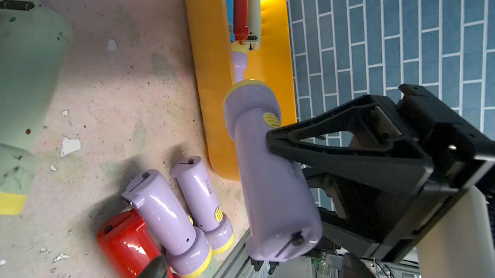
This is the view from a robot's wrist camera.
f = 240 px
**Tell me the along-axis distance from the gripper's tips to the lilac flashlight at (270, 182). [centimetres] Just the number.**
3.3

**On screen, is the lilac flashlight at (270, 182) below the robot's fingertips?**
no

